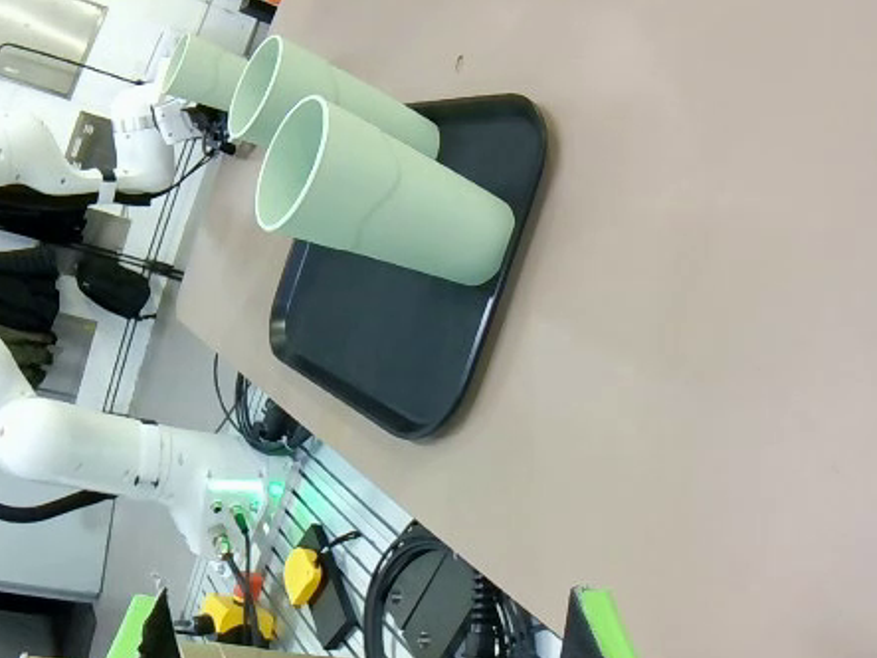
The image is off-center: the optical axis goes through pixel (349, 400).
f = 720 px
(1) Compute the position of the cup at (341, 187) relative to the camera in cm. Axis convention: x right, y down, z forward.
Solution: (-0.6, -12.3, 39.0)
